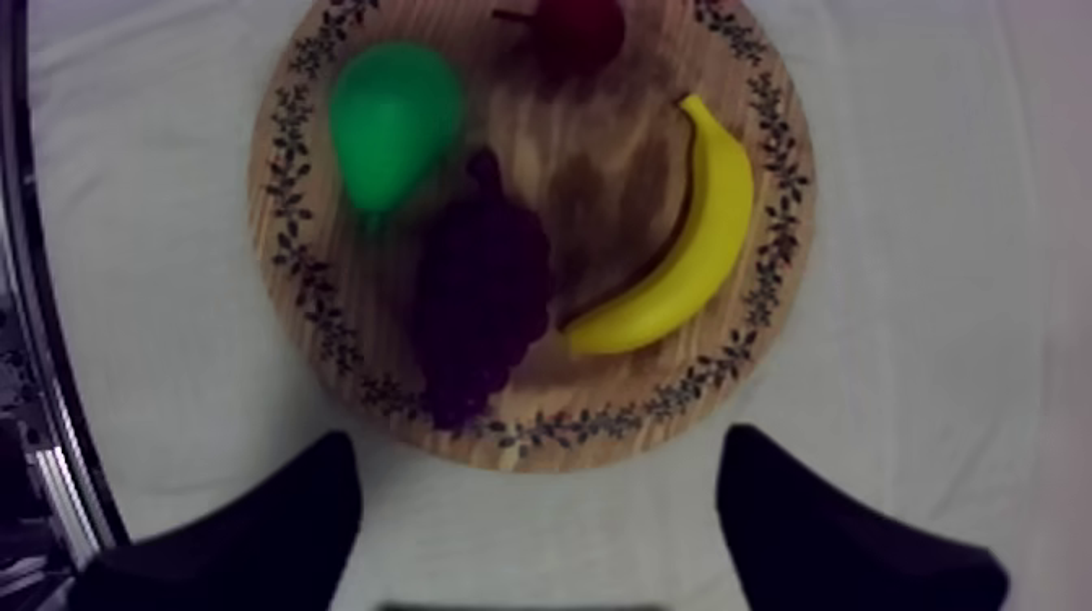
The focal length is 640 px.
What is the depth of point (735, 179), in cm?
30.5
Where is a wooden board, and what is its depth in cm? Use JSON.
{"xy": [589, 138], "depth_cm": 31.7}
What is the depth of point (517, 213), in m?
0.28
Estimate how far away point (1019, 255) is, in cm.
38.0
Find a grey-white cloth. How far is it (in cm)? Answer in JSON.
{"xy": [892, 390], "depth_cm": 37.2}
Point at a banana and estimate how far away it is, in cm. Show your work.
Pixel: (642, 314)
Edge pixels: (620, 352), (732, 137)
Apparent span = √((732 - 620)² + (352 - 137)²) = 242 px
Physical span ≈ 12.4 cm
Depth = focal length × physical span / apparent span = 640 × 12.4 / 242 = 32.8 cm
